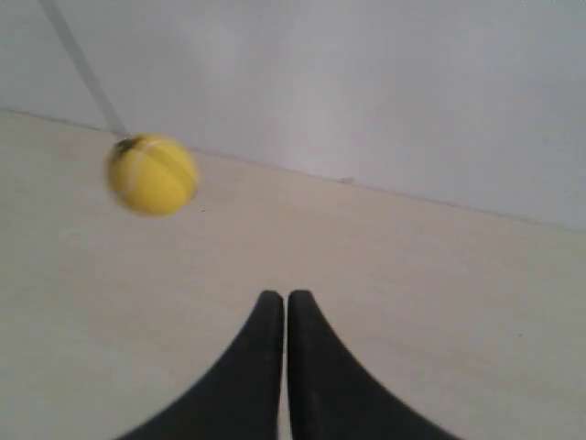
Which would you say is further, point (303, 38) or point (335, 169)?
point (335, 169)

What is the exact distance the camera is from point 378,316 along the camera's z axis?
0.403m

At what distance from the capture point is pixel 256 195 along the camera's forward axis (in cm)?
59.3

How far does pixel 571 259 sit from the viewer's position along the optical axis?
0.478 metres

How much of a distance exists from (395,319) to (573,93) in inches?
11.24

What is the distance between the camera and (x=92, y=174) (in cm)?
64.3

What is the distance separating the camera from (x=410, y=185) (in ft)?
1.907

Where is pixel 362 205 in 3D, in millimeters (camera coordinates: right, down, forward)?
(89, 5, 572)

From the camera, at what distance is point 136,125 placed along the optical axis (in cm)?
74.5

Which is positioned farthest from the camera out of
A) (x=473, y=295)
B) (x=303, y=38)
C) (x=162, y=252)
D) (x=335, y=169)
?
(x=335, y=169)

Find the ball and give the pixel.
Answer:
(151, 175)

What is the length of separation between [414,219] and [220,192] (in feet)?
0.828

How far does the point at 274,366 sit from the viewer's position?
81 mm

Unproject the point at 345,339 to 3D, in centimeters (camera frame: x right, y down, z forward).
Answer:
(4.5, 11.6, 37.9)

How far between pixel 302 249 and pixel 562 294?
254mm

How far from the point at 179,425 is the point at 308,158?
576 mm

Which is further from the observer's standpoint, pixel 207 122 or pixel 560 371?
pixel 207 122

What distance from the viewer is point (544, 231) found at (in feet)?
1.721
